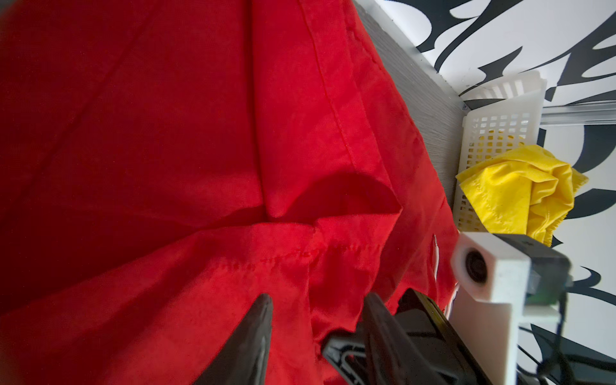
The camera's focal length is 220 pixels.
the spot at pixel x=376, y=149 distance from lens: 0.14 meters
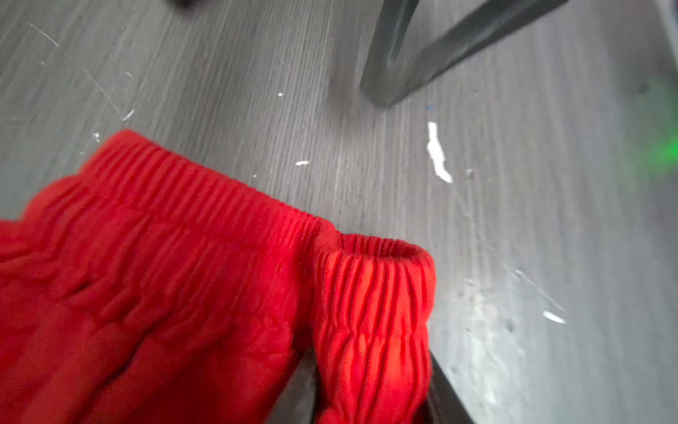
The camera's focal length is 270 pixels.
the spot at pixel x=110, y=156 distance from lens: 0.11 meters
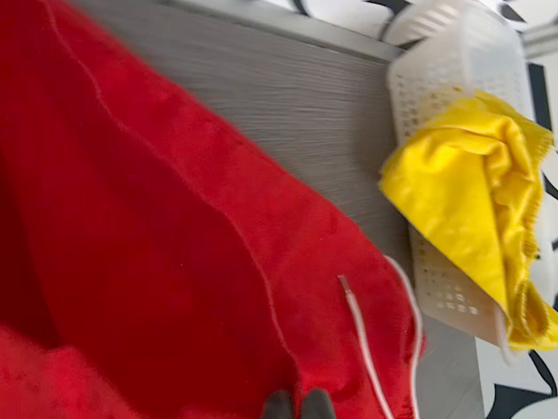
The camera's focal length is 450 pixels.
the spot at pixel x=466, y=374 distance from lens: 0.63 meters
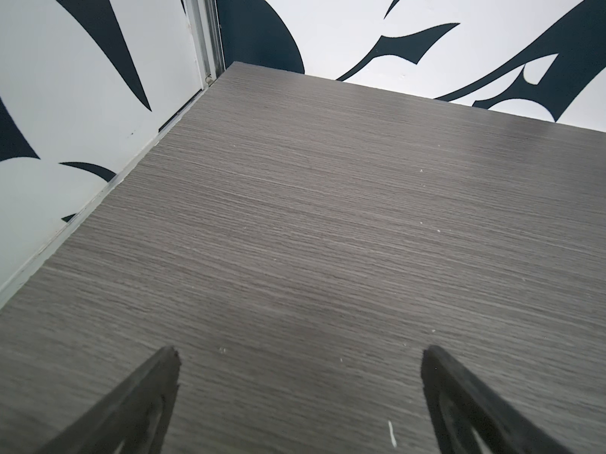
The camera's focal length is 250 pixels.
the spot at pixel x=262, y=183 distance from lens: 0.24 meters
